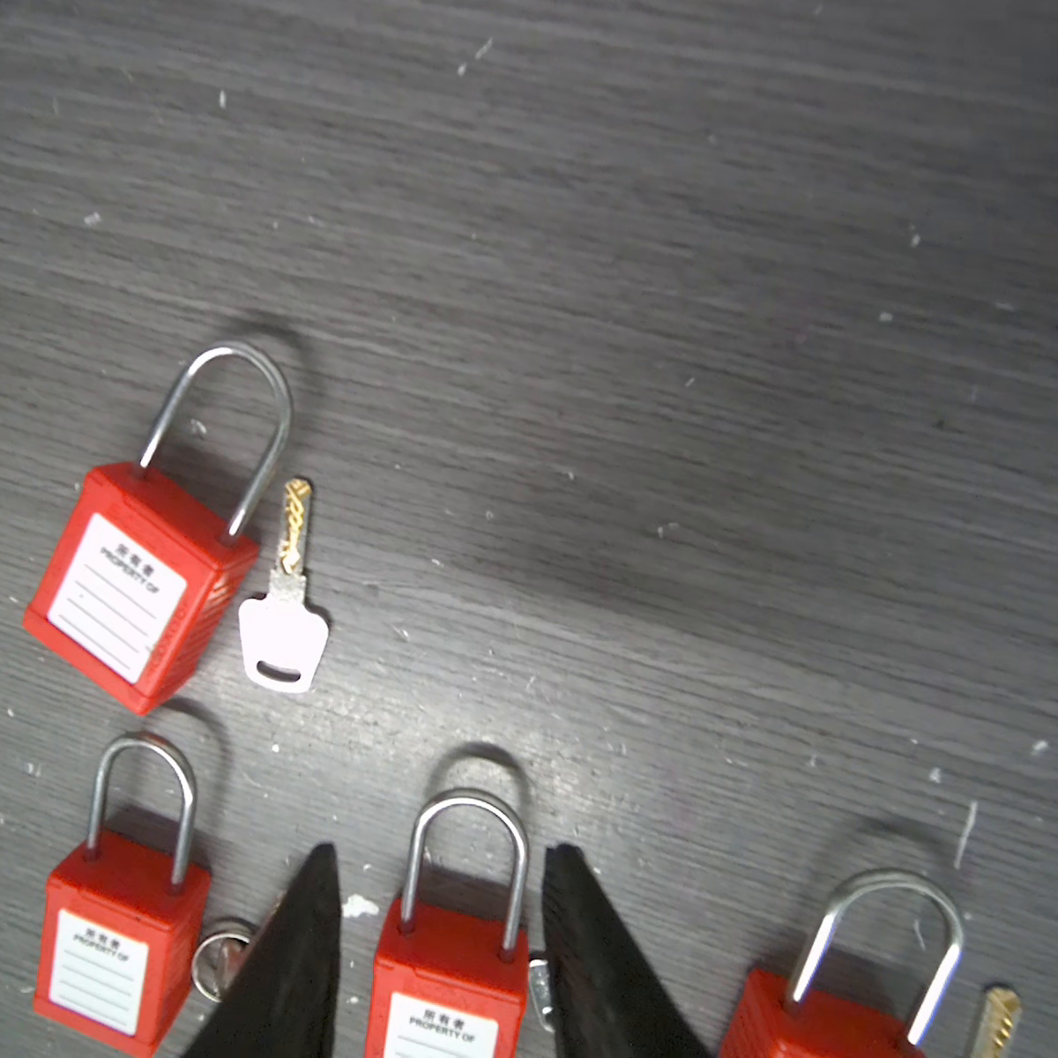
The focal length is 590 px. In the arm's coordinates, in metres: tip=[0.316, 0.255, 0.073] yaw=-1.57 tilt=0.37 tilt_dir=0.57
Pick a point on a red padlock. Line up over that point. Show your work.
Red padlock: pixel (451, 998)
Where the gripper would land: (493, 705)
Offset right in the image ~ -0.007 m
Offset up in the image ~ -0.063 m
Image right, in the arm's axes = (cos(yaw), sin(yaw)) = (cos(-1.57), sin(-1.57)) = (0.001, -1.000)
Image up, in the arm's axes = (-sin(yaw), cos(yaw)) = (1.000, 0.001)
Move = offset right * image right + offset up * image up = -0.007 * (0.001, -1.000) + (-0.063) * (1.000, 0.001) = (-0.063, 0.007) m
New position = tip + move = (0.316, 0.255) + (-0.063, 0.007) = (0.253, 0.262) m
Distance to move = sqrt((-0.063)**2 + 0.007**2) = 0.063 m
Lined up before the move (within 0.02 m)? 0.063 >= 0.02, so no
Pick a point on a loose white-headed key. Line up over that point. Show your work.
Loose white-headed key: pixel (284, 623)
Where the gripper would land: (493, 705)
Offset right in the image ~ -0.056 m
Offset up in the image ~ 0.018 m
Image right, in the arm's axes = (cos(yaw), sin(yaw)) = (cos(-1.57), sin(-1.57)) = (0.001, -1.000)
Image up, in the arm's axes = (-sin(yaw), cos(yaw)) = (1.000, 0.001)
Move = offset right * image right + offset up * image up = -0.056 * (0.001, -1.000) + 0.018 * (1.000, 0.001) = (0.018, 0.056) m
New position = tip + move = (0.316, 0.255) + (0.018, 0.056) = (0.334, 0.311) m
Distance to move = sqrt(0.018**2 + 0.056**2) = 0.059 m
Lined up before the move (within 0.02 m)? 0.059 >= 0.02, so no
